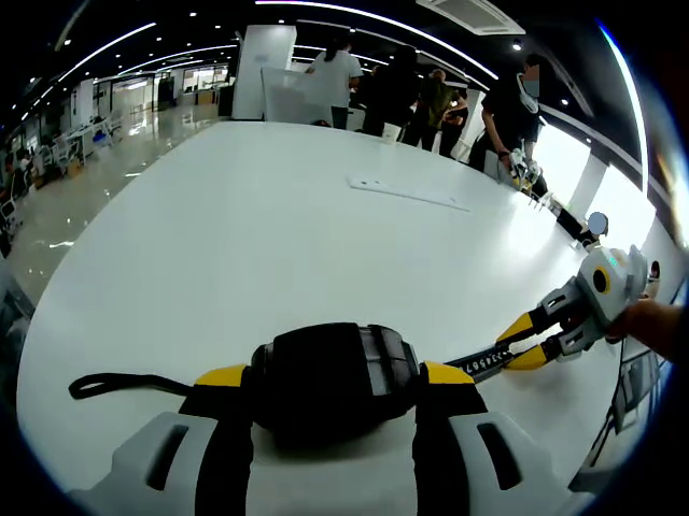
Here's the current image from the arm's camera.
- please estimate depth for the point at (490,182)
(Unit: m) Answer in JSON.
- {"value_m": 0.946}
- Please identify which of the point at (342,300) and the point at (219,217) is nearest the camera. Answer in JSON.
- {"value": "point at (342,300)"}
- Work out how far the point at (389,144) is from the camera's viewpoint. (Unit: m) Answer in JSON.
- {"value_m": 0.823}
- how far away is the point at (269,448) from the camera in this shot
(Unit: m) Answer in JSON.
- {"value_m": 0.107}
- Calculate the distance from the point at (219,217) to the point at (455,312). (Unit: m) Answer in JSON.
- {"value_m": 0.323}
